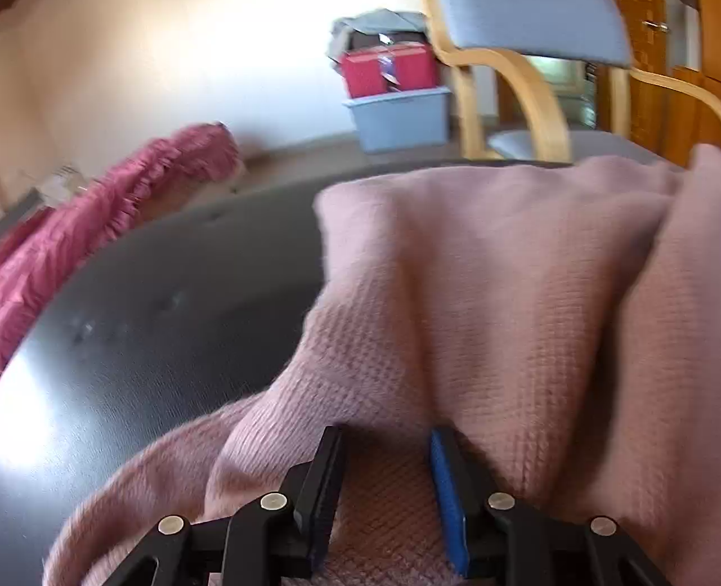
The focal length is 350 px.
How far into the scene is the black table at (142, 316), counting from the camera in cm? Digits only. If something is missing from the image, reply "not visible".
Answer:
24.3
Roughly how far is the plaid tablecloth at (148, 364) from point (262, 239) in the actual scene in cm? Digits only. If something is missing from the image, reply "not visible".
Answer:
not visible
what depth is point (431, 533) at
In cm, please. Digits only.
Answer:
7.2
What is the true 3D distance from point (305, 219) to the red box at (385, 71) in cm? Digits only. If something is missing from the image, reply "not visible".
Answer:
169.5
